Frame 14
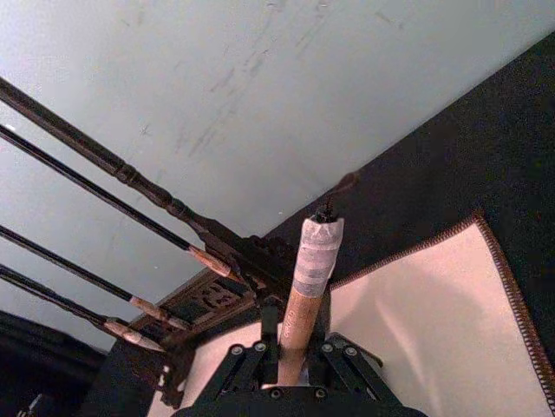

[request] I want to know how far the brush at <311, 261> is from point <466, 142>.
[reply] 22.4 centimetres.
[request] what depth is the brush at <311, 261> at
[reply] 13.4 centimetres.
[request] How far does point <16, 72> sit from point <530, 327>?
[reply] 52.4 centimetres.
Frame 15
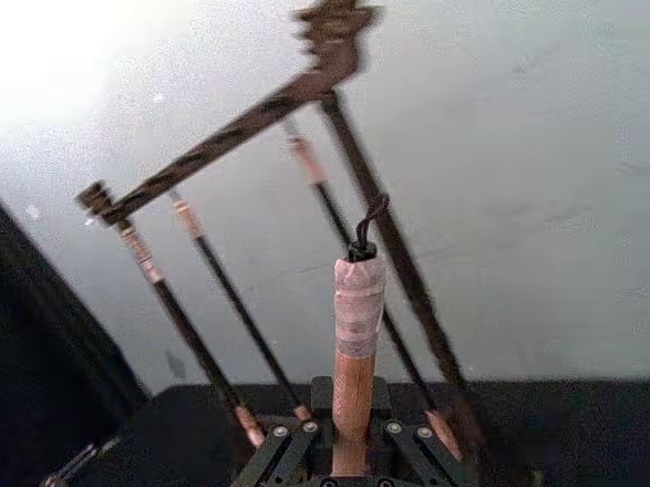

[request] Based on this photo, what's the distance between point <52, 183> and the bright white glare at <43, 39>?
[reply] 26.2 centimetres.
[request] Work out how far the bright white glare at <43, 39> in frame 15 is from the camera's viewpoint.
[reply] 59.8 centimetres.
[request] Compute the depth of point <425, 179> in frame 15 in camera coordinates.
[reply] 39.8 centimetres.
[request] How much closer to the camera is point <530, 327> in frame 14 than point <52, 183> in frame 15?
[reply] 59.7 centimetres.
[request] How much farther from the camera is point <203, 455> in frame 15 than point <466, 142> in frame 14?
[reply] 32.3 centimetres.
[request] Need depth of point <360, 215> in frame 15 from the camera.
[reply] 45.7 centimetres.
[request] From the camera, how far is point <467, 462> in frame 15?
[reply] 26.2 centimetres.
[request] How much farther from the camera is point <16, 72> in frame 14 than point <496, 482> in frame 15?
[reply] 12.3 centimetres.
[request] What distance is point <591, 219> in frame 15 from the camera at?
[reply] 34.0 centimetres.
